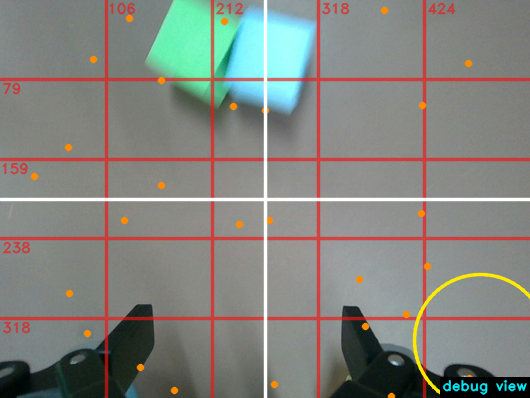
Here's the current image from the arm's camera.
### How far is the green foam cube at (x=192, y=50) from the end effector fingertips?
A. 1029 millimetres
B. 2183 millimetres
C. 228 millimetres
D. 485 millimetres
C.

